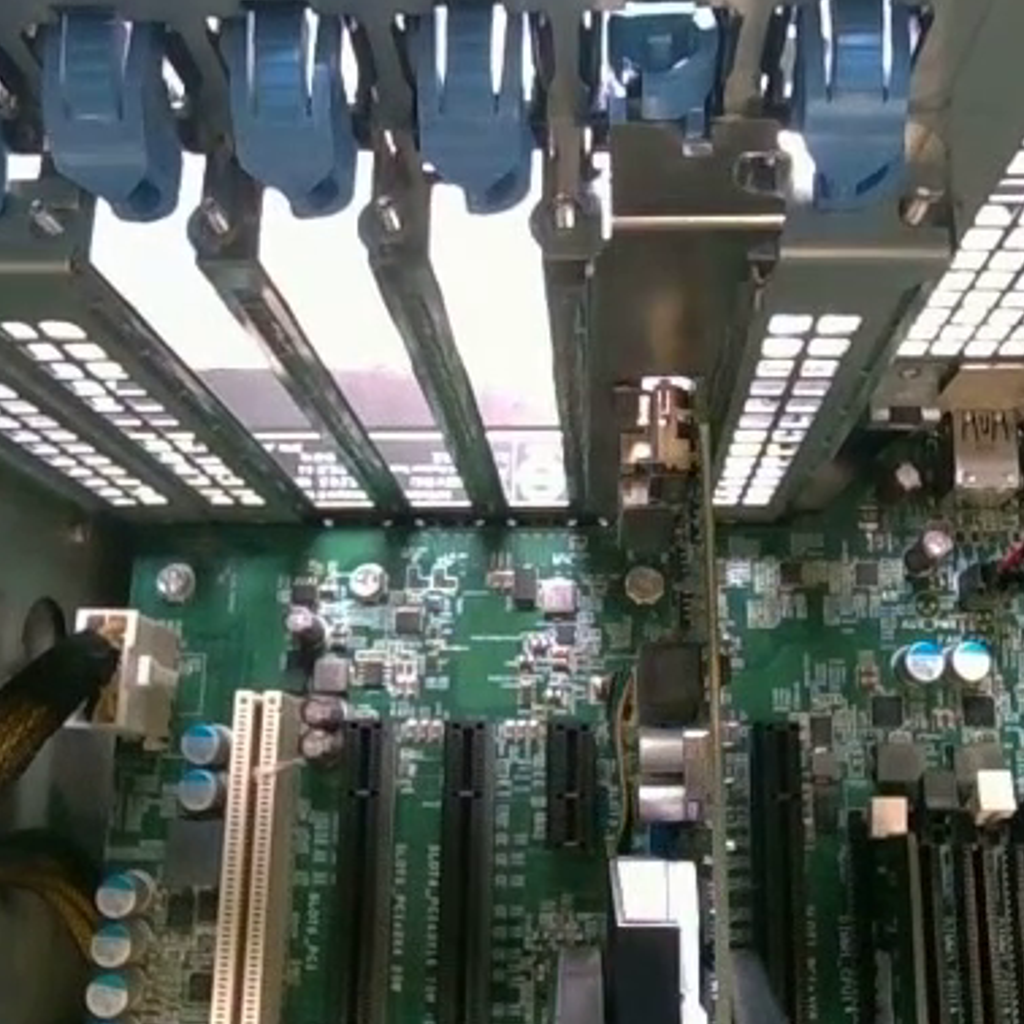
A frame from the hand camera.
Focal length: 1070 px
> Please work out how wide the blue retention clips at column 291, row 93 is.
The blue retention clips at column 291, row 93: about 0.012 m.
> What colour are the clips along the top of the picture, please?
Blue
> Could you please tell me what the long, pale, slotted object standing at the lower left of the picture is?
An expansion card slot
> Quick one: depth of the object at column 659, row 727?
Looks like 0.151 m.
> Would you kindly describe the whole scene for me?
This is a view inside a computer case, with a green circuit board at the bottom and a row of blue clips along the top. Some of the metal slot covers at the back are perforated, while several openings are uncovered and let in bright light. A card stands upright in one of the slots, and dark cables come in from the left.
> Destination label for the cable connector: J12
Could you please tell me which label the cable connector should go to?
J12
